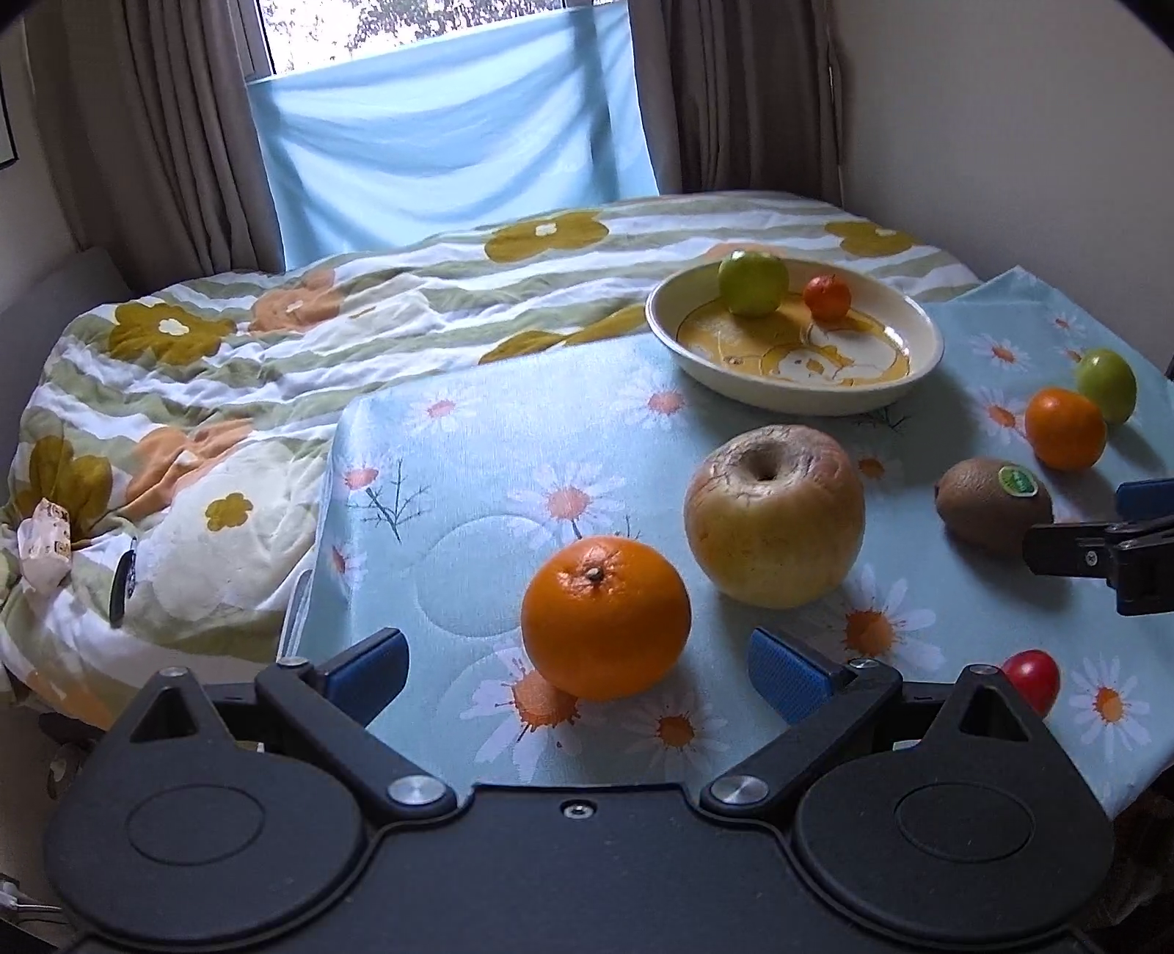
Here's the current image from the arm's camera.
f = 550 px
Question: Making a collage where they overlap and the real depth order is kept, which of the small mandarin @ (827, 297) or the large orange @ (607, 618) goes in front?
[A] the small mandarin
[B] the large orange
Answer: [B]

Question: Which has fewer pixel columns between it and the image's left edge: the large orange @ (607, 618) or the small mandarin @ (827, 297)?
[A] the large orange
[B] the small mandarin
Answer: [A]

Question: Would the small mandarin @ (827, 297) take up more of the picture if it were relocated to the wrinkled yellow apple @ (775, 515)'s position?
[A] no
[B] yes
Answer: [B]

Question: Suppose you skip the large orange @ (607, 618) except when it is farther from the camera than the green apple @ (753, 282). Do you skip the large orange @ (607, 618)?
[A] no
[B] yes
Answer: [B]

Question: Which would a lidar pulse from the camera bounce back from later: the green apple @ (753, 282) or the kiwi @ (995, 508)?
[A] the green apple
[B] the kiwi
Answer: [A]

